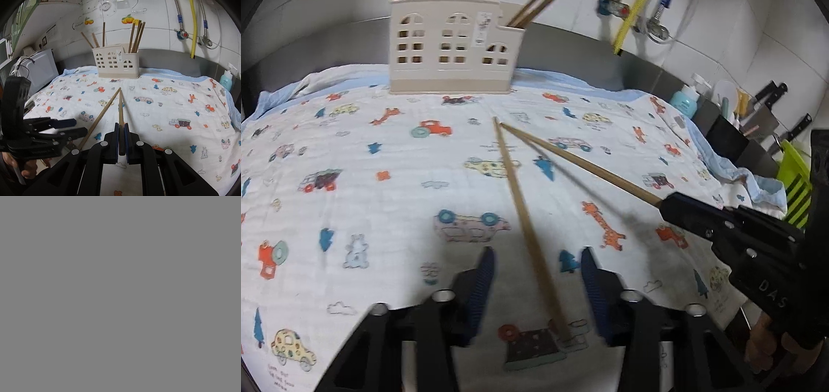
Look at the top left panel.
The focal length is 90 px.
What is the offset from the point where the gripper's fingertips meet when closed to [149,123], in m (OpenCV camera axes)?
(0.062, 0.009, 0.063)

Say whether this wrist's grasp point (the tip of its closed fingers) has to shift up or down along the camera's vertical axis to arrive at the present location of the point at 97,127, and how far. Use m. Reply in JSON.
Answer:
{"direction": "down", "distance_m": 0.020}

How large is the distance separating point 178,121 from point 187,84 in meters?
0.22

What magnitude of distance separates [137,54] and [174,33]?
242 mm

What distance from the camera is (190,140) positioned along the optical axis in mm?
137

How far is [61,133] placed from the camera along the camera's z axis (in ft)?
0.36

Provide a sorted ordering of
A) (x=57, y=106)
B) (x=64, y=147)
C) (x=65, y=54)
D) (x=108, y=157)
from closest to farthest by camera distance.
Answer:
(x=108, y=157) < (x=64, y=147) < (x=57, y=106) < (x=65, y=54)

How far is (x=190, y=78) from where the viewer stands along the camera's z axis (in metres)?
0.34

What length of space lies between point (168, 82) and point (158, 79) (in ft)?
0.14

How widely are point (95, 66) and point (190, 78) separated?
0.52m

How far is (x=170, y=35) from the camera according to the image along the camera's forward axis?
1.004 ft

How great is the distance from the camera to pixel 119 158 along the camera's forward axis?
14.1 cm

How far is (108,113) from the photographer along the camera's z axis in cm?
23.1

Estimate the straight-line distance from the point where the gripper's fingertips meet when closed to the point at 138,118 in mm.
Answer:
89

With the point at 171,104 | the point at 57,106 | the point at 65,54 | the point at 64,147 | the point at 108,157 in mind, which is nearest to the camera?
the point at 108,157

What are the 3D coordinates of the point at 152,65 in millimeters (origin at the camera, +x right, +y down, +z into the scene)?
(163, -186, 419)

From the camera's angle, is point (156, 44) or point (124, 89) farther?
point (156, 44)

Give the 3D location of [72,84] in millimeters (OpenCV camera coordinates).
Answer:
(-239, -91, 414)

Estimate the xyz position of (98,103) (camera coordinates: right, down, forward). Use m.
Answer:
(-0.064, 0.003, 0.267)

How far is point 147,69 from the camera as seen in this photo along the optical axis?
424 millimetres

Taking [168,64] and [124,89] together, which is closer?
[124,89]

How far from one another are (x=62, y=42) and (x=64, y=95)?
19.08 inches

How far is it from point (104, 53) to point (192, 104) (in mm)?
366

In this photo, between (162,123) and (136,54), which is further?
(136,54)

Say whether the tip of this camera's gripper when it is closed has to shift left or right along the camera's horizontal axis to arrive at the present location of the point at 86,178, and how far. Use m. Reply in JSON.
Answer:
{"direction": "left", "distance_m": 0.022}

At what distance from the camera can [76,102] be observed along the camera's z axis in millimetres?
288

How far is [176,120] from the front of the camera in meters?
0.18
